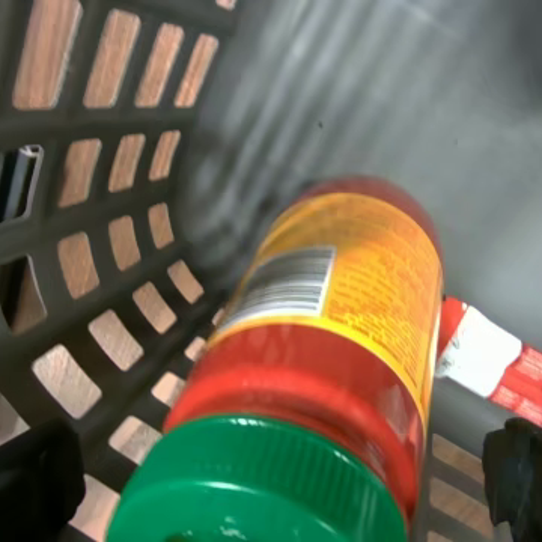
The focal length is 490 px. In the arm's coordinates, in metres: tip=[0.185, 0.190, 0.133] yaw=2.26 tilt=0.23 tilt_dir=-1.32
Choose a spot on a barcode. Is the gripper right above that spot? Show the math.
Barcode: at (283, 292)
Going straight down, the gripper lands at: (348, 259)
Error right in the picture ≈ -0.003 m
Error up in the picture ≈ 0.027 m (measured in the arm's xy plane; from this camera angle, the point appears below the landing spot)
Picture right, in the arm's axes = (cos(yaw), sin(yaw)) = (cos(2.26), sin(2.26)) = (-0.636, 0.772)
Picture up, in the arm's axes = (-sin(yaw), cos(yaw)) = (-0.772, -0.636)
Move = error right × picture right + error up × picture up = -0.003 × (-0.636, 0.772) + 0.027 × (-0.772, -0.636) = (-0.019, -0.019) m
Target = tip + move = (0.185, 0.190) + (-0.019, -0.019) = (0.166, 0.171) m
Distance to move = √((-0.019)² + (-0.019)²) = 0.027 m
Lined up (within 0.02 m)? 0.027 ≥ 0.02, so no
